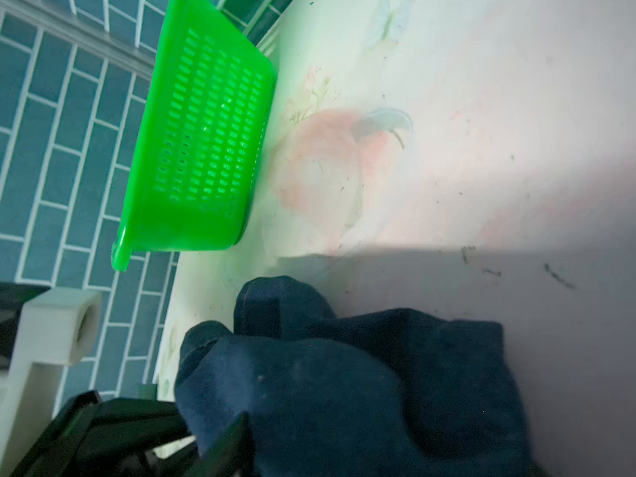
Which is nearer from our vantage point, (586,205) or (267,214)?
(586,205)

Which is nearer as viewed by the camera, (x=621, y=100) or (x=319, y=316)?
(x=621, y=100)

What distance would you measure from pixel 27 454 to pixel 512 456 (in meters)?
0.175

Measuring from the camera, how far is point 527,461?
0.202 feet

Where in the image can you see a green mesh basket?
(202, 144)

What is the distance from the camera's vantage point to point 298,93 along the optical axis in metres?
0.271

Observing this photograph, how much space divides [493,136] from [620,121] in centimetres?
3.7

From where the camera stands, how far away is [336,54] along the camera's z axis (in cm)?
22.6

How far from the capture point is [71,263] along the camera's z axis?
574 mm

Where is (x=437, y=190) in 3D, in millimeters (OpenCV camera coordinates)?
(53, -19, 123)

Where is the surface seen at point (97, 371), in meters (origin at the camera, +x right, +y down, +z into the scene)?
(-0.415, 0.239, 0.593)

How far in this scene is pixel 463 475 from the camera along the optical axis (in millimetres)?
66

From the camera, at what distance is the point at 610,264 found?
0.229ft

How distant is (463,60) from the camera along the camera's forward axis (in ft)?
0.413

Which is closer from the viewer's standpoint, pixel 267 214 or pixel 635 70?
pixel 635 70

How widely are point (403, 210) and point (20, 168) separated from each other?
67.1 centimetres

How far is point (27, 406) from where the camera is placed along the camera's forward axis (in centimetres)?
13.0

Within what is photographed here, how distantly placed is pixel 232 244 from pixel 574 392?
0.302 meters
